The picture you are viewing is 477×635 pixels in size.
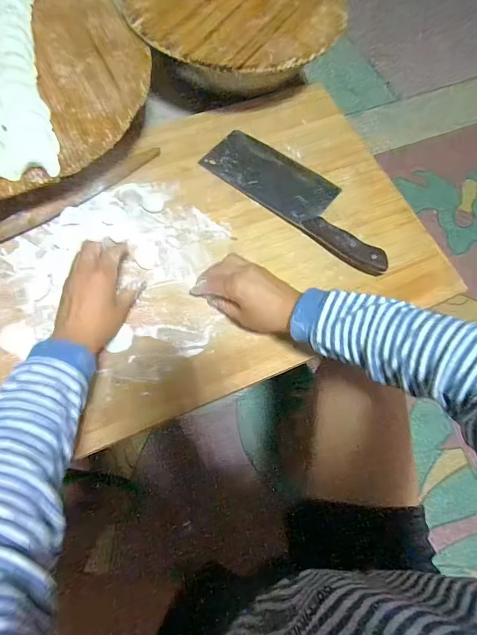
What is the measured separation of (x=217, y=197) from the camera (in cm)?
54.3

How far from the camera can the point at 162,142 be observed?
575mm

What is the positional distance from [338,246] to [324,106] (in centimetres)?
29.6

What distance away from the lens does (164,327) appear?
0.465m

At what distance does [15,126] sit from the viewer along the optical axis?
0.457m

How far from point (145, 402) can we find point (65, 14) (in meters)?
0.597

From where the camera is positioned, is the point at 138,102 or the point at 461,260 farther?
the point at 461,260

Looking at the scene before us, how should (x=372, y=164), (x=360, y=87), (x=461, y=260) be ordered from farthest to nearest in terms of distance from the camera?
1. (x=360, y=87)
2. (x=461, y=260)
3. (x=372, y=164)

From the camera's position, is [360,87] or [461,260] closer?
[461,260]

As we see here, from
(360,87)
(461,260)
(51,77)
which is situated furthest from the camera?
(360,87)

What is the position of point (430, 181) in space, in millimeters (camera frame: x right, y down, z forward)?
(680, -483, 1275)

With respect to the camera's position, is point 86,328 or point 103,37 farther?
point 103,37

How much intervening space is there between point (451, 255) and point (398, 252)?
2.969 feet

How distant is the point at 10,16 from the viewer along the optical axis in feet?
1.739

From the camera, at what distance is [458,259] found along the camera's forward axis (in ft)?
4.119

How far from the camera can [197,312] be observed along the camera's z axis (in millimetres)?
478

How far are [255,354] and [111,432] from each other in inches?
7.57

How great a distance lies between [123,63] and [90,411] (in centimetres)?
48.1

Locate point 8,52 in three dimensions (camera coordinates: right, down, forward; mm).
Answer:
(-322, -371, 504)

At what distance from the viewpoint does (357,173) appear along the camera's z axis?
573mm

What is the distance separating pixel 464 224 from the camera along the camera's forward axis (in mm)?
1199

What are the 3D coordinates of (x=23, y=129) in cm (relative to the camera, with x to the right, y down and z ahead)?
(-27.1, -23.7, 45.4)

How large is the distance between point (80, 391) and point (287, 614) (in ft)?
0.826
